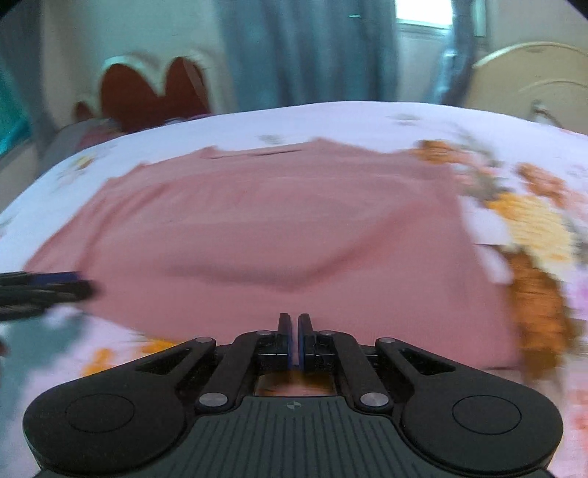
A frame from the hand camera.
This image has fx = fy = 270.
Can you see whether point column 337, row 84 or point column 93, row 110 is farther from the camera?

It would be point column 93, row 110.

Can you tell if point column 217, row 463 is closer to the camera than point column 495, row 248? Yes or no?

yes

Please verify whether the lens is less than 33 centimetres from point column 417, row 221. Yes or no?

yes

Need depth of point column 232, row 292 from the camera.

I'd say 18.0 centimetres.

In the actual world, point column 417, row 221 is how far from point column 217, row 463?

22.0 centimetres or so.

